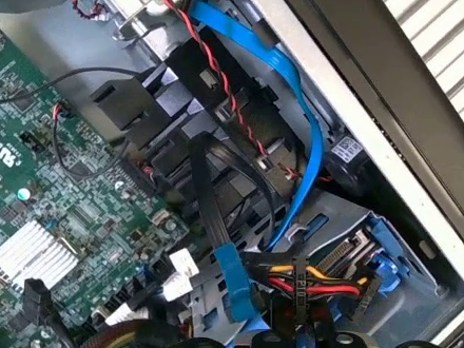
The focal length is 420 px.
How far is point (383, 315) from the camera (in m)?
0.246
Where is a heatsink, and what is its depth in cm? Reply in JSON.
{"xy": [32, 255], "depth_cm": 28.8}
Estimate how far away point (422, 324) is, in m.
0.219
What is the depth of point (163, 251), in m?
0.318
